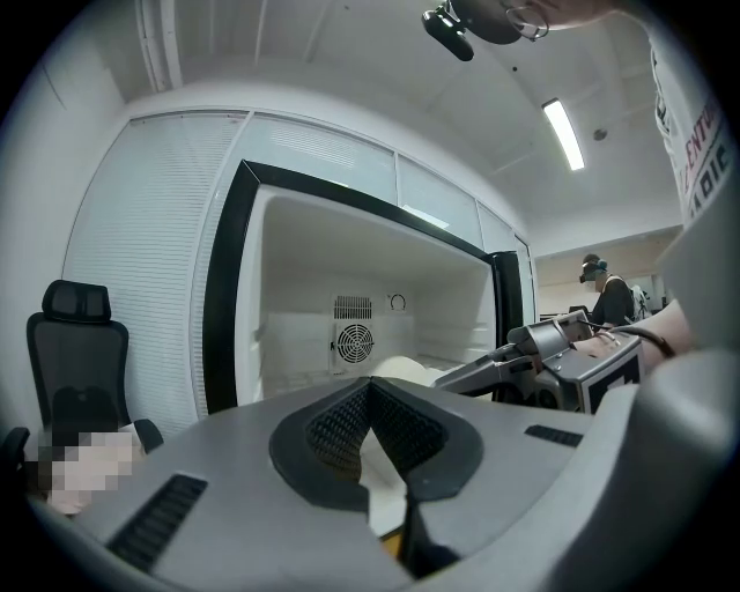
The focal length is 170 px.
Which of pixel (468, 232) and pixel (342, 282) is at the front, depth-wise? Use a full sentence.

Of pixel (468, 232) and pixel (342, 282), nearest the camera position is pixel (342, 282).

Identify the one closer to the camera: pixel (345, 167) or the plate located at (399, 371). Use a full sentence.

Comparing pixel (345, 167) and the plate located at (399, 371), the smaller distance from the camera belongs to the plate located at (399, 371).

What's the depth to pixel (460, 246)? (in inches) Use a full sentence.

Seen from the camera, pixel (460, 246) lies at a depth of 9.2 in.

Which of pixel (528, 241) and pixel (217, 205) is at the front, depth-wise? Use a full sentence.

The nearer to the camera, of pixel (528, 241) and pixel (217, 205), is pixel (217, 205).

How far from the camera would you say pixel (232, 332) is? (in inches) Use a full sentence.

The range from the camera to pixel (232, 332) is 3.6 in.

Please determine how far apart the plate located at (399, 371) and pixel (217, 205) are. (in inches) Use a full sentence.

The straight-line distance between the plate located at (399, 371) and pixel (217, 205) is 37.9 in.

